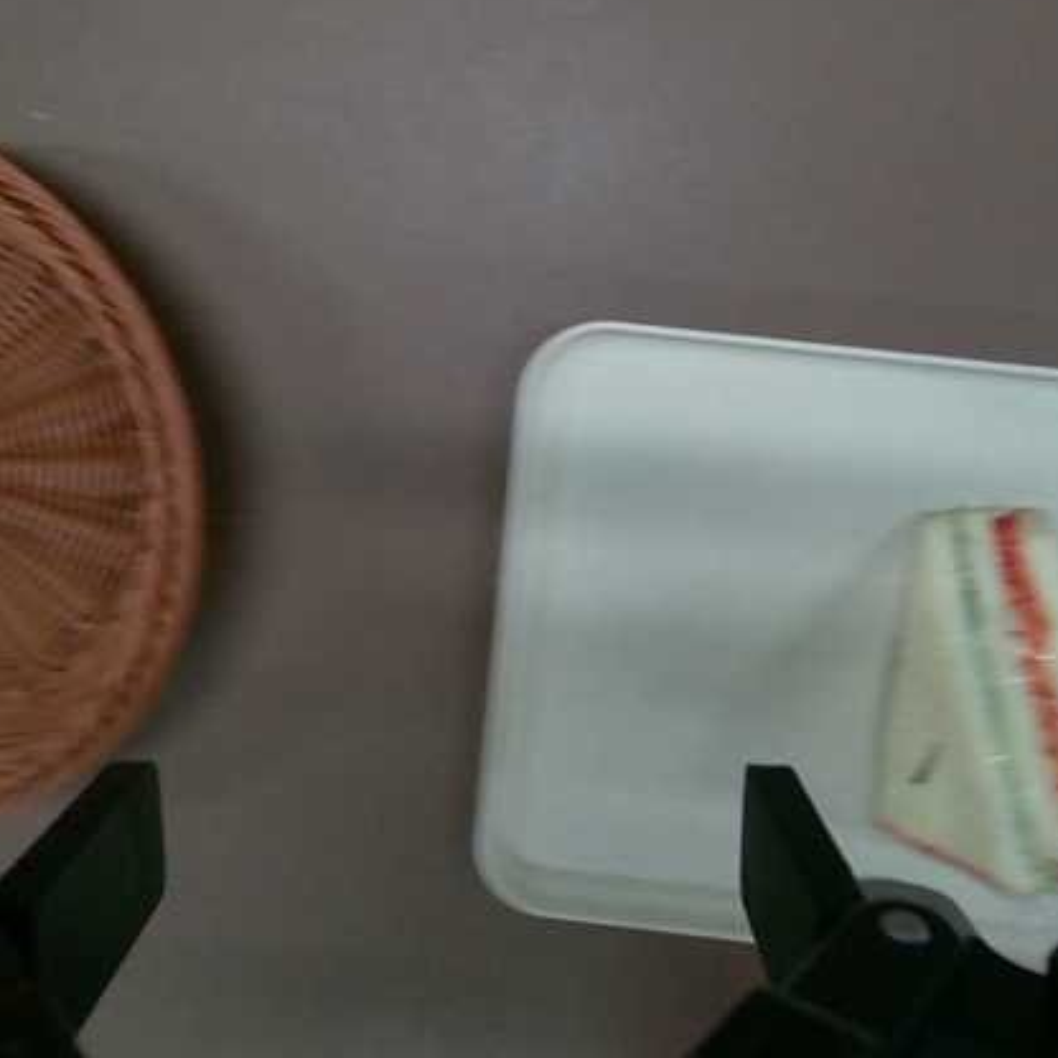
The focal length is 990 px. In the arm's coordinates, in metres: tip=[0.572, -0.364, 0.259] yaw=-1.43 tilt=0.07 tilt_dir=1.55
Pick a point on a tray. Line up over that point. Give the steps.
Tray: pixel (721, 492)
Where the gripper would land: (545, 492)
Gap right in the image: about 0.073 m
Gap up in the image: about 0.000 m
Image right, in the arm's axes = (cos(yaw), sin(yaw)) = (cos(-1.43), sin(-1.43)) = (0.140, -0.990)
Image up, in the arm's axes = (-sin(yaw), cos(yaw)) = (0.990, 0.140)
Move = gap right * image right + gap up * image up = 0.073 * (0.140, -0.990) + 0.000 * (0.990, 0.140) = (0.010, -0.072) m
Goal = tip + move = (0.572, -0.364) + (0.010, -0.072) = (0.582, -0.436) m
Distance to move = sqrt(0.010^2 + (-0.072)^2) = 0.073 m
Already lined up (within 0.02 m)? 0.073 >= 0.02, so no
